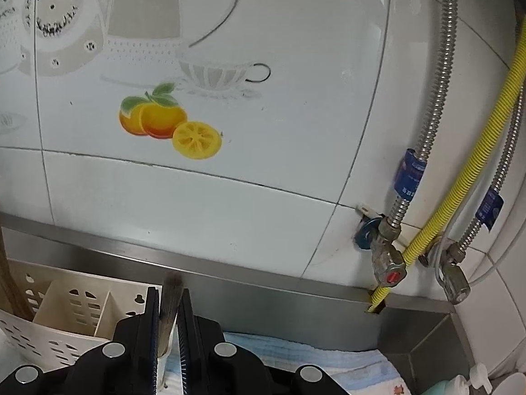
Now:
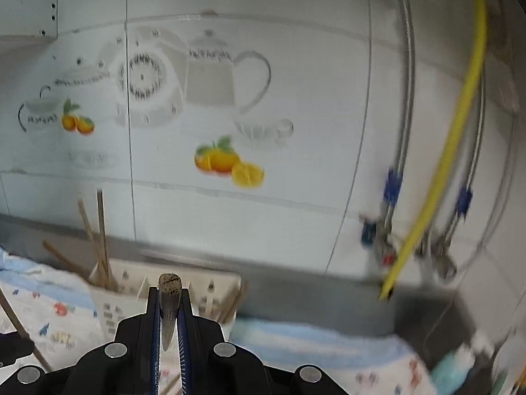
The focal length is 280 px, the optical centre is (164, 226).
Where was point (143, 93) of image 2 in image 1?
[53, 28]
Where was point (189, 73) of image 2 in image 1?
out of view
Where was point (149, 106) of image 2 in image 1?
[59, 45]
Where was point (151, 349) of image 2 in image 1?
on the gripper
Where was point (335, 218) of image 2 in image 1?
[323, 209]
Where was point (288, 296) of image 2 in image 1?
[249, 305]
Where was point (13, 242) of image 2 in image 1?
out of view
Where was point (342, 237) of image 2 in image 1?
[329, 233]
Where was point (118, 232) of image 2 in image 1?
[33, 214]
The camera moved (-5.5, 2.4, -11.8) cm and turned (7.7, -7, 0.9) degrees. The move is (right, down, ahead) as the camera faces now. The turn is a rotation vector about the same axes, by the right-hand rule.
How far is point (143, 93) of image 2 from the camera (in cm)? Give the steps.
Match in image 1: (53, 28)
Lens distortion: too large to triangulate
Depth ≈ 36.2 cm
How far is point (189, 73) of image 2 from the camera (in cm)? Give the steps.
Match in image 1: out of view, so can't triangulate
Depth ≈ 32.8 cm
